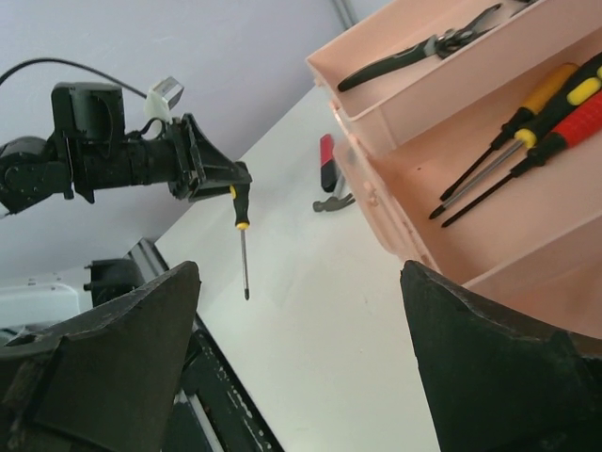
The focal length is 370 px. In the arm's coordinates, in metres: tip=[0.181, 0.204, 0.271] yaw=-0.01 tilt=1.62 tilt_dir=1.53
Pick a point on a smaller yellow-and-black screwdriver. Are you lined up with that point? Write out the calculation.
Smaller yellow-and-black screwdriver: at (241, 190)
Where the gripper would land if lowered vertically: (454, 422)
Offset right in the picture: about -0.185 m
Offset up in the picture: about 0.298 m
Picture right, in the arm's axes = (cos(yaw), sin(yaw)) = (cos(-0.01), sin(-0.01)) = (1.000, -0.010)
Picture up, in the arm's axes = (-sin(yaw), cos(yaw)) = (0.010, 1.000)
Move = offset right * picture right + offset up * picture up = -0.185 * (1.000, -0.010) + 0.298 * (0.010, 1.000) = (-0.182, 0.300) m
New position = tip + move = (0.181, 0.204) + (-0.182, 0.300) = (-0.001, 0.504) m
Length of the move = sqrt((-0.182)^2 + 0.300^2) = 0.351 m
Lined up (within 0.02 m)? 0.351 >= 0.02, so no
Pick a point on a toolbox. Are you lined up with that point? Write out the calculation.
Toolbox: at (417, 122)
Where the gripper would land if lowered vertically: (454, 422)
Offset right in the picture: about 0.062 m (as if seen from straight overhead; perspective puts the point's pixel left of the landing spot)
Offset up in the picture: about 0.160 m
Picture right, in the arm's axes = (cos(yaw), sin(yaw)) = (cos(-0.01), sin(-0.01)) = (1.000, -0.010)
Picture up, in the arm's axes = (-sin(yaw), cos(yaw)) = (0.010, 1.000)
Move = offset right * picture right + offset up * picture up = 0.062 * (1.000, -0.010) + 0.160 * (0.010, 1.000) = (0.064, 0.159) m
New position = tip + move = (0.181, 0.204) + (0.064, 0.159) = (0.245, 0.363) m
Length of the move = sqrt(0.064^2 + 0.159^2) = 0.171 m
Lined up (within 0.02 m)? 0.171 >= 0.02, so no
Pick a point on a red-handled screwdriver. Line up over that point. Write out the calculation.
Red-handled screwdriver: at (584, 121)
Where the gripper would land if lowered vertically: (454, 422)
Offset right in the picture: about 0.172 m
Offset up in the picture: about 0.153 m
Picture right, in the arm's axes = (cos(yaw), sin(yaw)) = (cos(-0.01), sin(-0.01)) = (1.000, -0.010)
Picture up, in the arm's axes = (-sin(yaw), cos(yaw)) = (0.010, 1.000)
Move = offset right * picture right + offset up * picture up = 0.172 * (1.000, -0.010) + 0.153 * (0.010, 1.000) = (0.174, 0.151) m
New position = tip + move = (0.181, 0.204) + (0.174, 0.151) = (0.355, 0.355) m
Length of the move = sqrt(0.174^2 + 0.151^2) = 0.230 m
Lined up to begin with (within 0.02 m)? 0.230 >= 0.02, so no
